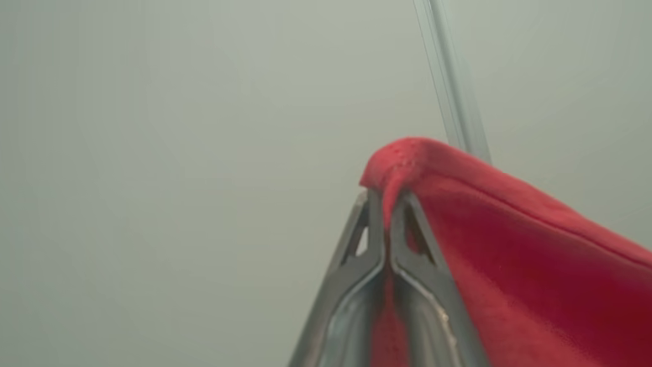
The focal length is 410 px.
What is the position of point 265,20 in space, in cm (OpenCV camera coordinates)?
(-9.6, -26.6, 69.0)

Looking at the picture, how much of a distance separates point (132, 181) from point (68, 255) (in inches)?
5.00

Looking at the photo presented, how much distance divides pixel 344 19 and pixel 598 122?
19.92 inches

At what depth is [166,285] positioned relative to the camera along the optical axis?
0.626 meters

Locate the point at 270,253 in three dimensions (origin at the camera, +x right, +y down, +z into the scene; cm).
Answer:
(-7.9, 10.4, 64.0)

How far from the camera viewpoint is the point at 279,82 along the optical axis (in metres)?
0.677

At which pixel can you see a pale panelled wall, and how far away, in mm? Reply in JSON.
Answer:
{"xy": [110, 102], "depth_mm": 653}

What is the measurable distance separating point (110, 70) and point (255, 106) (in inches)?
8.39

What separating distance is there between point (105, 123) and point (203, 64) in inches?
6.42

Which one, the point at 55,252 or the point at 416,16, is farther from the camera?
the point at 416,16

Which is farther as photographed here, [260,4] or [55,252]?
[260,4]

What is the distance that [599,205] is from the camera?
0.683 metres

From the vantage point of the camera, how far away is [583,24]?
2.381 ft

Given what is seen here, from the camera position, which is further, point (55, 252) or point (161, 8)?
point (161, 8)

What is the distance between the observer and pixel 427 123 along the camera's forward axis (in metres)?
0.686

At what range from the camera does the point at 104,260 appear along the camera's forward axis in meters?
0.624

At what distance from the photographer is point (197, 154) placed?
2.133ft

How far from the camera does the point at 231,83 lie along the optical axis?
0.671 metres
